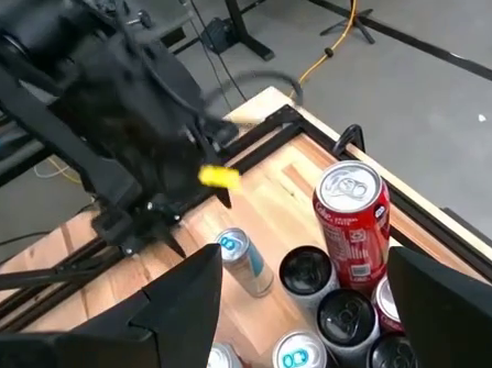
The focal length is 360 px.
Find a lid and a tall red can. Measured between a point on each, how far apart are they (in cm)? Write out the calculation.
Lid: pixel (307, 267), depth ≈ 36.1 cm
Tall red can: pixel (351, 197), depth ≈ 28.7 cm
Gap across the image ≈ 7.7 cm
Depth gap = 36.1 − 28.7 = 7.4 cm
Total distance = √(gap across the image² + depth gap²) = √(7.7² + 7.4²) = 10.7 cm
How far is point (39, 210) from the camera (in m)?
2.10
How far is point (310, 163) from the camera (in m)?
0.70
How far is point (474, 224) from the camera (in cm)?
144.1
